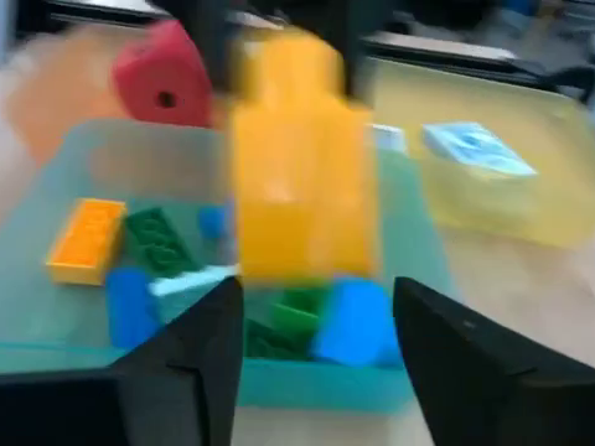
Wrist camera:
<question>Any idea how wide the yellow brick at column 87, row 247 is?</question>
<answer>About 3.8 cm.</answer>
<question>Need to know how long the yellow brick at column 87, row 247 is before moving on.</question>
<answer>About 6.5 cm.</answer>
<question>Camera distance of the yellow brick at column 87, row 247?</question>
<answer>About 26.4 cm.</answer>
